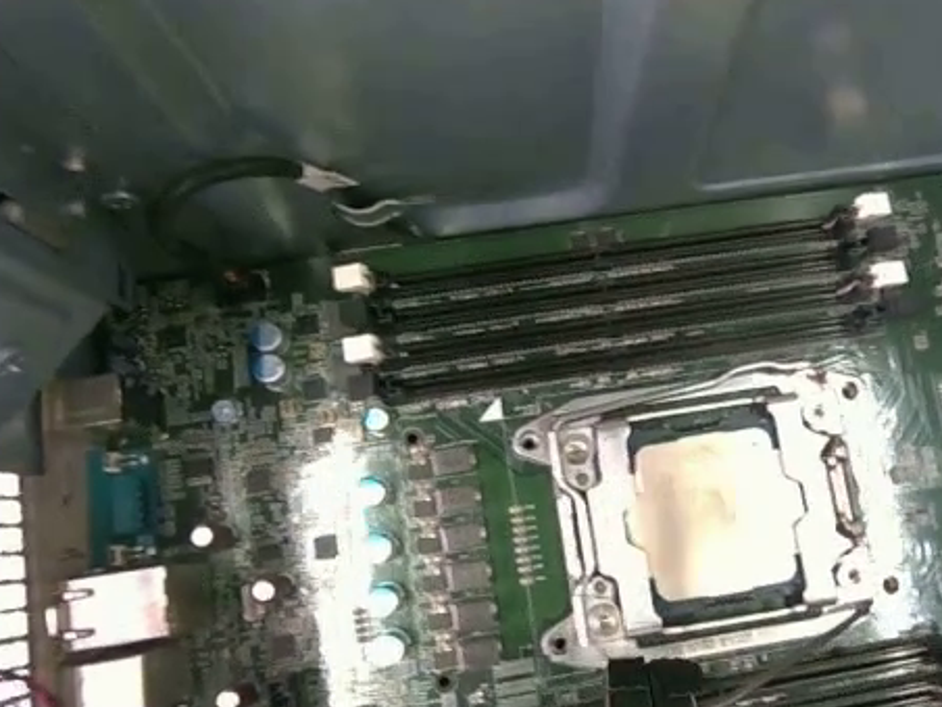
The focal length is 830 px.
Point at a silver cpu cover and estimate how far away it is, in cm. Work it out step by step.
Location: (707, 497)
Edges: (562, 533), (857, 492)
Size in pixels = sqrt((857 - 562)^2 + (533 - 492)^2) = 298 px
Physical size ≈ 8.4 cm
Depth = focal length * physical size / size in pixels = 830 * 8.4 / 298 = 23.4 cm
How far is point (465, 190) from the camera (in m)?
0.223
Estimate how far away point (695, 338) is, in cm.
23.9
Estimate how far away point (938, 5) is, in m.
0.168
